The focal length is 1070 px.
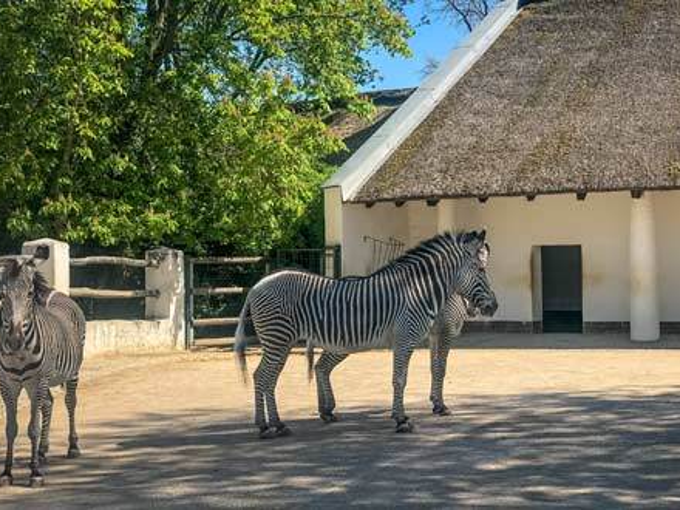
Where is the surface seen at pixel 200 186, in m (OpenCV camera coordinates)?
(-2.63, -1.29, 20.27)

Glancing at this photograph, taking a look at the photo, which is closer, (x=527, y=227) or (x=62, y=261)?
(x=62, y=261)

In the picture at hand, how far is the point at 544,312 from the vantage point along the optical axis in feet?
68.9

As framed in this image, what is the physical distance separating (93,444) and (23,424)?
1567mm

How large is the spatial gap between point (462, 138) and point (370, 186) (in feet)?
6.59

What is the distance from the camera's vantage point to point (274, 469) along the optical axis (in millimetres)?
8037

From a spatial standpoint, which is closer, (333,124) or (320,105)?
(320,105)

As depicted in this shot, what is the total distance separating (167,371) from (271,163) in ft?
18.0

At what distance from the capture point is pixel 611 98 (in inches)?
770

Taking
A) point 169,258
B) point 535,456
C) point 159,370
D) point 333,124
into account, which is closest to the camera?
point 535,456

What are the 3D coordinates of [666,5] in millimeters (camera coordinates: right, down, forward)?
(6832, -5217, 22286)

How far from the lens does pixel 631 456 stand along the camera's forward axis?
314 inches

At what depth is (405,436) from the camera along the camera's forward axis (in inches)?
361

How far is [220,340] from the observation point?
1976cm

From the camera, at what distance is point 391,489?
7.22m

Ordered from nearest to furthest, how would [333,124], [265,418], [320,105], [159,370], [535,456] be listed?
[535,456]
[265,418]
[159,370]
[320,105]
[333,124]

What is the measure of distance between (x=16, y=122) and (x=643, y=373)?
11.9 m

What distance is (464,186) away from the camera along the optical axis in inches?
712

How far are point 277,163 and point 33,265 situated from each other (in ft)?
38.7

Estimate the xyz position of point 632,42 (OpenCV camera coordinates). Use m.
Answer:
(5.83, -4.23, 21.25)

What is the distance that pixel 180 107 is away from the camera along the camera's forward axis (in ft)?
66.1

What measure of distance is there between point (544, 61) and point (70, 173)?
31.3ft

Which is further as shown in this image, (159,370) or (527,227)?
(527,227)
